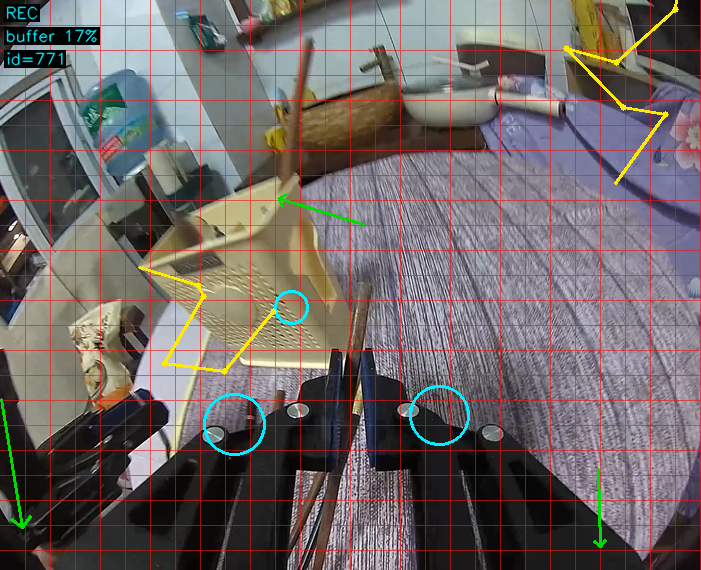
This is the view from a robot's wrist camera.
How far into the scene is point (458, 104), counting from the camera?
52.2 centimetres.
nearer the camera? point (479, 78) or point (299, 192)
Point (299, 192).
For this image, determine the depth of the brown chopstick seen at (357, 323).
13.8 centimetres.
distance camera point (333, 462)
6.1 centimetres.
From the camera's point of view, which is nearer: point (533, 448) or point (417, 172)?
Point (533, 448).
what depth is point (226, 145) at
81.1 centimetres.
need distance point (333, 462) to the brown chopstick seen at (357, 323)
8.1 centimetres.
